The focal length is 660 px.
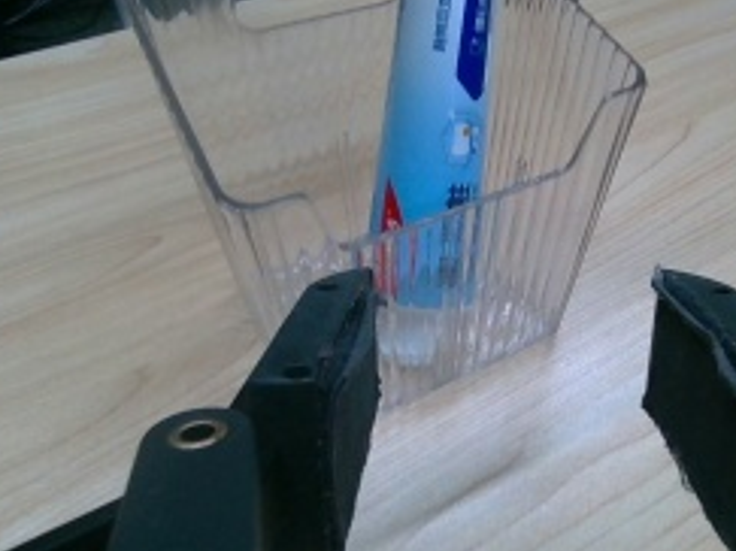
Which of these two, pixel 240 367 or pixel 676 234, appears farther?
pixel 676 234

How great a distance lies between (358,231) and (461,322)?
0.279 ft

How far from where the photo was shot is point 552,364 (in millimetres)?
227

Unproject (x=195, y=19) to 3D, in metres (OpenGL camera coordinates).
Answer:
(-0.047, 0.071, -0.192)

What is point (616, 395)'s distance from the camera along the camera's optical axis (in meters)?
0.218

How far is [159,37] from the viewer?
0.190 meters

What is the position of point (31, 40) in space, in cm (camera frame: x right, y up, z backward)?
(-79.3, 55.8, -167.9)

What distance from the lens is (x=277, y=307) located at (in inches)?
6.21

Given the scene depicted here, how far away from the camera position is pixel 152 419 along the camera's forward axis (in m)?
0.224

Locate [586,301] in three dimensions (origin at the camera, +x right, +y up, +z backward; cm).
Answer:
(8.4, -1.0, -24.6)

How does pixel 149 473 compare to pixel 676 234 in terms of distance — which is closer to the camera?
pixel 149 473

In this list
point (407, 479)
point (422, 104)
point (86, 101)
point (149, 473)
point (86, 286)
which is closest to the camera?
point (149, 473)

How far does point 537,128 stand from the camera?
213 mm

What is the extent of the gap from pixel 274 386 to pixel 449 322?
12.6cm

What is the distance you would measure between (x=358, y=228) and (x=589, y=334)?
0.100 meters

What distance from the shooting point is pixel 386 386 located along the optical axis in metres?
0.208

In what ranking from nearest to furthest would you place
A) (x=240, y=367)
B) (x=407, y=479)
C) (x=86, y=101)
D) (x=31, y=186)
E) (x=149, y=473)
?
(x=149, y=473) → (x=407, y=479) → (x=240, y=367) → (x=31, y=186) → (x=86, y=101)

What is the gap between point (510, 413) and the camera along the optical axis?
0.710 feet

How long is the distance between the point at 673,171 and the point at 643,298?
8.3 centimetres

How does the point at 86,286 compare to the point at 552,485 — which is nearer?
the point at 552,485

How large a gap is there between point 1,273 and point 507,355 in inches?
7.73

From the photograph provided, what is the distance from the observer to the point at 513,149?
0.231m

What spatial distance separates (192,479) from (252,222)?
0.077m
